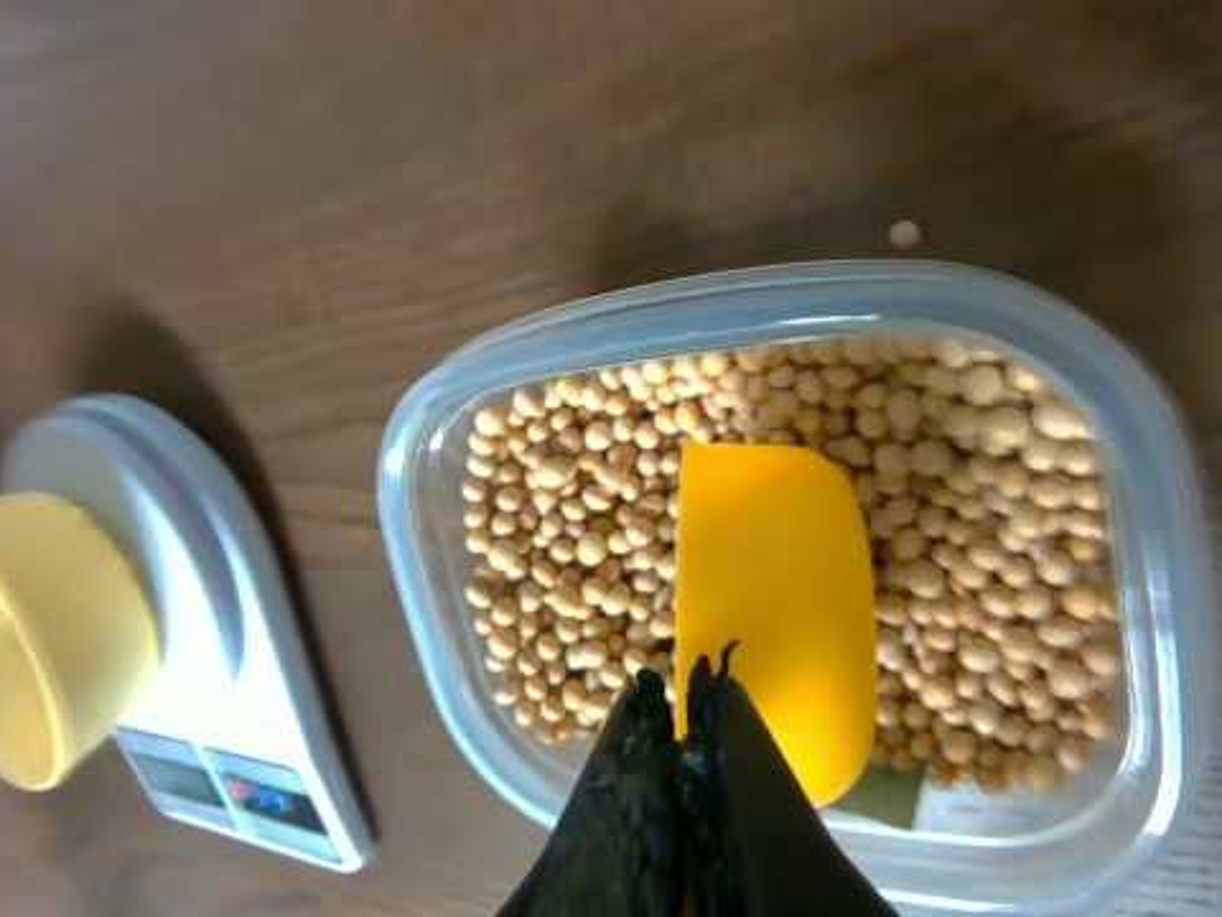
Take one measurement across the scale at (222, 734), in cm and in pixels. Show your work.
True span ≈ 22.3 cm
Edges: (82, 399), (289, 853)
Apparent span = sqrt((289 - 82)^2 + (853 - 399)^2) = 499 px
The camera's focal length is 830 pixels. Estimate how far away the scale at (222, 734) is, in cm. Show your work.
Distance = focal length * true span / apparent span = 830 * 22.3 / 499 = 37.1 cm
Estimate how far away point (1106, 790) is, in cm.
14.0
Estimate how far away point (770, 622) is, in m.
0.122
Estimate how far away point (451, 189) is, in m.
0.246
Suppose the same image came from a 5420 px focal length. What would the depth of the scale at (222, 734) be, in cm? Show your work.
Distance = focal length * true span / apparent span = 5420 * 22.3 / 499 = 242.2 cm
